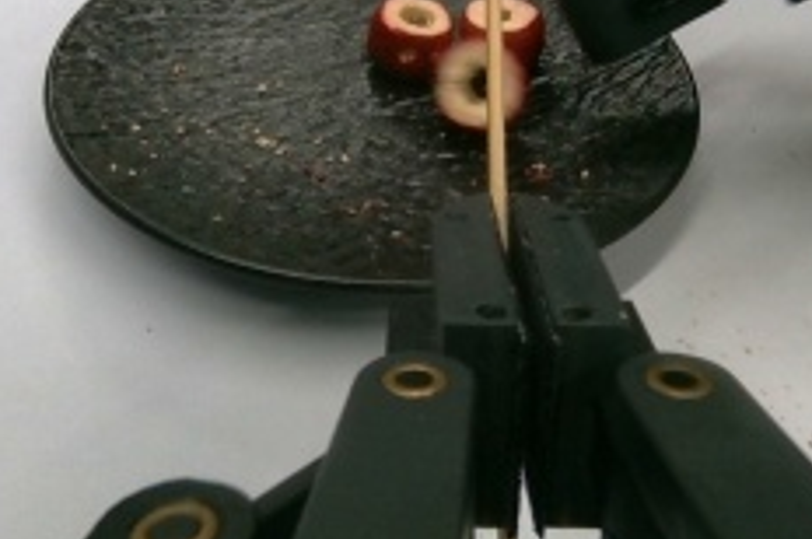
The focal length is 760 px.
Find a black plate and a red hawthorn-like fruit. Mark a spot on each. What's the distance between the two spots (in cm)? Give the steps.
Black plate: pixel (271, 155), depth ≈ 23.0 cm
Red hawthorn-like fruit: pixel (411, 33), depth ≈ 25.7 cm
Gap across the image ≈ 6.0 cm
Depth gap = 25.7 - 23.0 = 2.7 cm
Distance = √(gap across the image² + depth gap²) = √(6.0² + 2.7²) = 6.6 cm
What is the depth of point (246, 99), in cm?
24.9
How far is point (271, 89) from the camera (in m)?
0.255
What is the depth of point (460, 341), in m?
0.079
